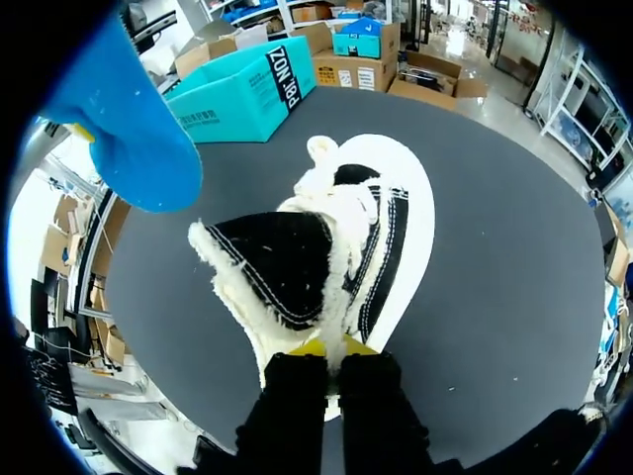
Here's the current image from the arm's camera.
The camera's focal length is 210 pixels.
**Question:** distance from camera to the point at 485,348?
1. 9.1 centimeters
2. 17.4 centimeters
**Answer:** 2

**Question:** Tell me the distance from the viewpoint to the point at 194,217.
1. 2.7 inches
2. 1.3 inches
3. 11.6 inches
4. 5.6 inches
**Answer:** 3

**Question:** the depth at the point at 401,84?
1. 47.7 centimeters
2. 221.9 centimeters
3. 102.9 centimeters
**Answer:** 3

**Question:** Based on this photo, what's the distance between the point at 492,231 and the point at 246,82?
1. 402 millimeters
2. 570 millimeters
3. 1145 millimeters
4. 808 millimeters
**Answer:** 1

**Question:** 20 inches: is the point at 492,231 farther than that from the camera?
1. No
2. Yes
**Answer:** 1

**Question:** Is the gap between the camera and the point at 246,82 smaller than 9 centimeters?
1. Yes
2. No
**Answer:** 2

